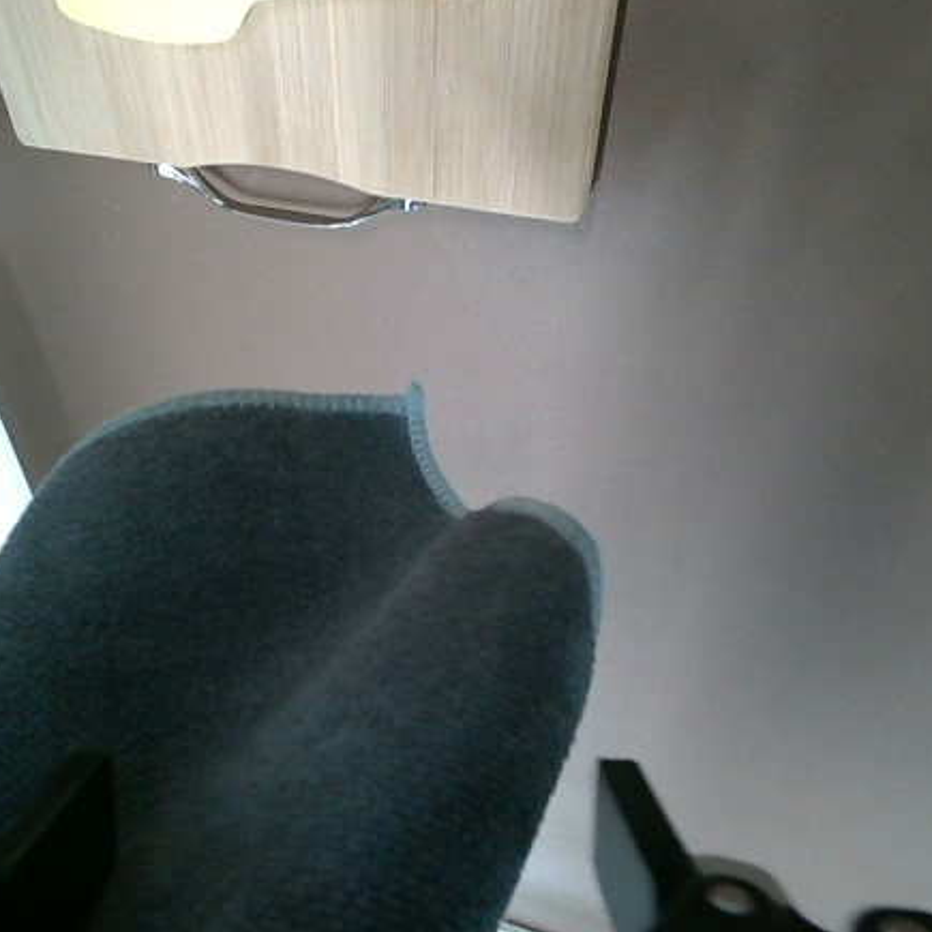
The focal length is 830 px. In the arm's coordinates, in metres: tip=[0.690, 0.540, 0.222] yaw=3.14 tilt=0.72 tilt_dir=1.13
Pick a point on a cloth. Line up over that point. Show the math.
Cloth: pixel (328, 665)
Spot straight below the gripper: (579, 264)
Offset right in the picture ≈ -0.010 m
Offset up in the picture ≈ 0.021 m, ignoring height (the point only appears below the landing spot because of the viewpoint)
Picture right, in the arm's axes = (cos(yaw), sin(yaw)) = (cos(3.14), sin(3.14)) = (-1.000, 0.002)
Picture up, in the arm's axes = (-sin(yaw), cos(yaw)) = (-0.002, -1.000)
Move = offset right × picture right + offset up × picture up = -0.010 × (-1.000, 0.002) + 0.021 × (-0.002, -1.000) = (0.010, -0.021) m
Goal = tip + move = (0.690, 0.540) + (0.010, -0.021) = (0.700, 0.519) m
Length of the move = √(0.010² + (-0.021)²) = 0.023 m
Lined up before moving (within 0.02 m)? 0.023 ≥ 0.02, so no
